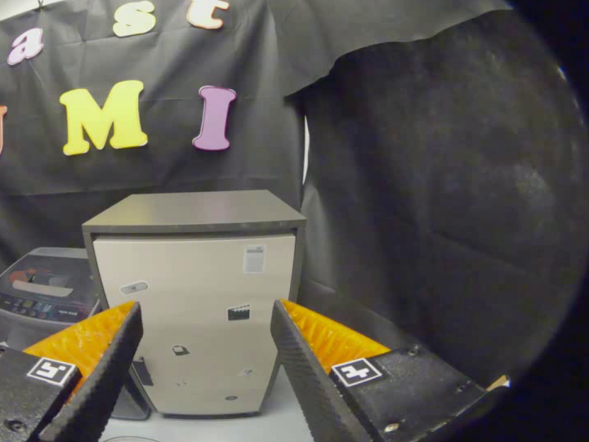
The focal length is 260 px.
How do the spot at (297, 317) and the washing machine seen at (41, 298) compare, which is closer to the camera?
spot at (297, 317)
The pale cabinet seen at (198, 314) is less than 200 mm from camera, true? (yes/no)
No.
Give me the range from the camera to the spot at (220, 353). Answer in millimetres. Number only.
472
